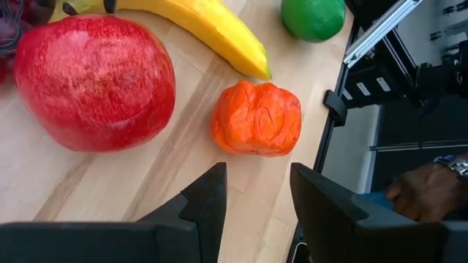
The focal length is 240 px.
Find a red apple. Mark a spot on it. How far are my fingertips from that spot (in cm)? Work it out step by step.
Where the fingertips would meet: pixel (257, 175), depth ≈ 11.0 cm
Red apple: pixel (95, 79), depth ≈ 10.7 cm
Ahead = object depth − fingertip depth = 10.7 − 11.0 = -0.3 cm
Right of the fingertips ≈ -7.4 cm
Down from the fingertips ≈ -4.4 cm
Total distance = √(ahead² + right² + down²) = √((-0.3)² + (-7.4)² + (-4.4)²) = 8.6 cm
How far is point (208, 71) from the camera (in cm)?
23.0
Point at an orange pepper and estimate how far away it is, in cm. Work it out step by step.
Location: (256, 117)
Edge pixels: (212, 114), (301, 122)
Size in pixels = √((301 − 212)² + (122 − 114)²) = 89 px
True size ≈ 7.0 cm
Distance = focal length × true size ÷ size in pixels = 240 × 7.0 ÷ 89 = 18.9 cm
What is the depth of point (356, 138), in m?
2.057
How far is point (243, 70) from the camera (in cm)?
23.9
